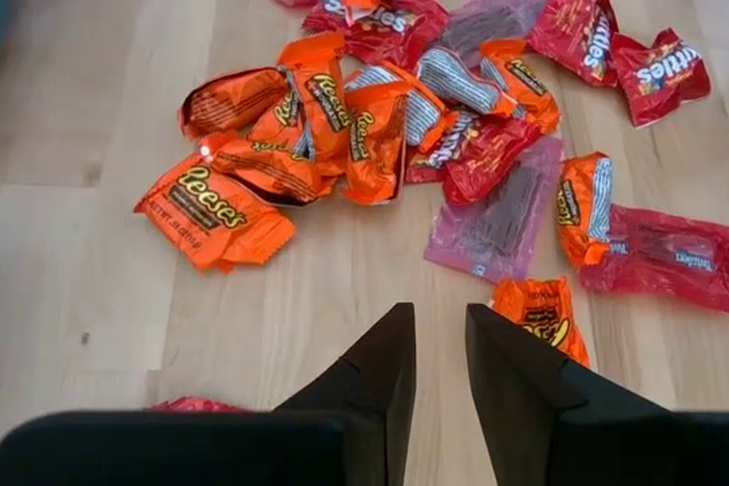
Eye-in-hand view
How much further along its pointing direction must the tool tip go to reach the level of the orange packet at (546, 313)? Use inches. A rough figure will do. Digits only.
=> 4
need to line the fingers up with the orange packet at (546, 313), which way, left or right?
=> right
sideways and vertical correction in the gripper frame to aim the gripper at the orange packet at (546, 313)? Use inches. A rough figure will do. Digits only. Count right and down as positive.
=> 3, 2
